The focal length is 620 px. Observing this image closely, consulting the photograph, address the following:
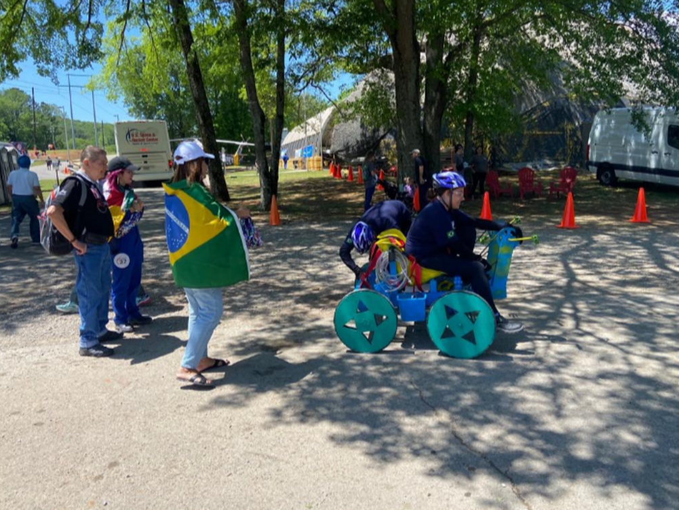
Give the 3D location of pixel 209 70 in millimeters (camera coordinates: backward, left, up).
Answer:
(-20809, 4400, 6211)

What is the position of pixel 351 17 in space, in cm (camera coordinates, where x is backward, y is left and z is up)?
(-1336, -25, 515)

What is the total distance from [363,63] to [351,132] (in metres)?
16.5

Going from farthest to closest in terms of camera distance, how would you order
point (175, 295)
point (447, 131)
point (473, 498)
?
point (447, 131) → point (175, 295) → point (473, 498)

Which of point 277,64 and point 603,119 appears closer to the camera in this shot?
point 277,64

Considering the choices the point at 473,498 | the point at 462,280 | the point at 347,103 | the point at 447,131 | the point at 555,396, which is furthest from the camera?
the point at 447,131

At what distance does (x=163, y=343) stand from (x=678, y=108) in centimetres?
1165

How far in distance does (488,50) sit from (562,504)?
1547 cm

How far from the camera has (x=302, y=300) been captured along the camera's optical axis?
7.37m

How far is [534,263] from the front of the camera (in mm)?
8953

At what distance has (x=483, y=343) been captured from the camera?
16.8 feet

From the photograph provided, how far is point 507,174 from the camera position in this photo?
25.0 metres

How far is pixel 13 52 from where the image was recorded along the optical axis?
585 inches

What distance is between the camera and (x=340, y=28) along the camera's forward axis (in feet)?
43.9

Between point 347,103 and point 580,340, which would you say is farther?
point 347,103

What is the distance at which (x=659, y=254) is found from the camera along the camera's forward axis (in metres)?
9.31

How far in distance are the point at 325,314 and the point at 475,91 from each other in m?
12.3

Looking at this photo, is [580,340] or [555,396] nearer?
[555,396]

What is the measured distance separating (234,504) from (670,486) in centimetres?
235

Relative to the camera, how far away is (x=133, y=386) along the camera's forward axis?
16.0 ft

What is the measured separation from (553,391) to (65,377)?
12.8 ft

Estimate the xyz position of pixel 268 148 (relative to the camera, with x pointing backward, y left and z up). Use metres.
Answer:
(-51.36, 5.89, 8.88)

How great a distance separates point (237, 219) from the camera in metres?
4.74
